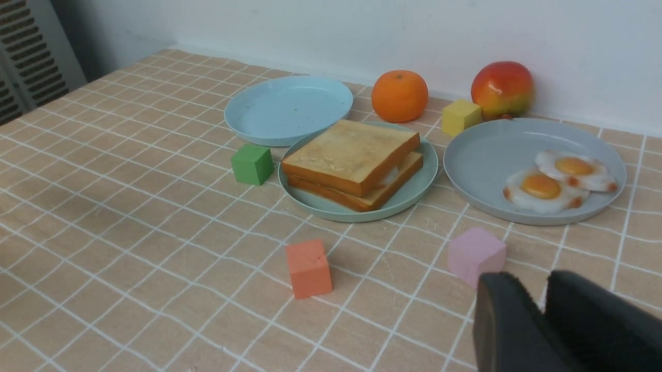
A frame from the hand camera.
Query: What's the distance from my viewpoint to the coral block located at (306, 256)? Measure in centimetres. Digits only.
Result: 41.4
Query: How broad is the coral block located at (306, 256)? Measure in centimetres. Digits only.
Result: 3.4
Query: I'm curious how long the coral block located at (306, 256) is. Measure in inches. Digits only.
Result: 1.9
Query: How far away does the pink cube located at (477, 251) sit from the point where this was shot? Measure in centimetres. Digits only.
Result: 40.1
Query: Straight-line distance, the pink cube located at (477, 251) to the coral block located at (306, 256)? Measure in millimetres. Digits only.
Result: 147
